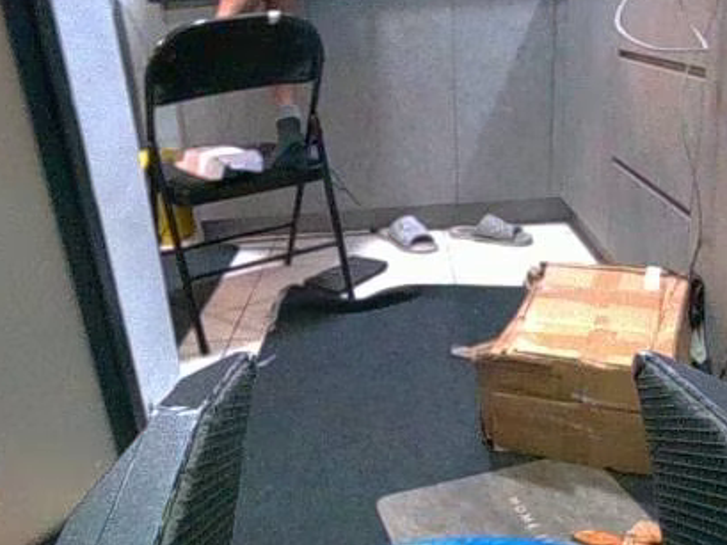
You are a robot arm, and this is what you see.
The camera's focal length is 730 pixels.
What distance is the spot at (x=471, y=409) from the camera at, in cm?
about 130.8 cm

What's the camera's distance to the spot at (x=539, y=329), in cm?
about 117.4 cm

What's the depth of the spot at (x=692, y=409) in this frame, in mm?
about 94 mm

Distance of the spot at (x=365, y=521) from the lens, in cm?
about 105.8 cm

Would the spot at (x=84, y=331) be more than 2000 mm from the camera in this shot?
no

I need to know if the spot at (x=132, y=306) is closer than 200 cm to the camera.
yes

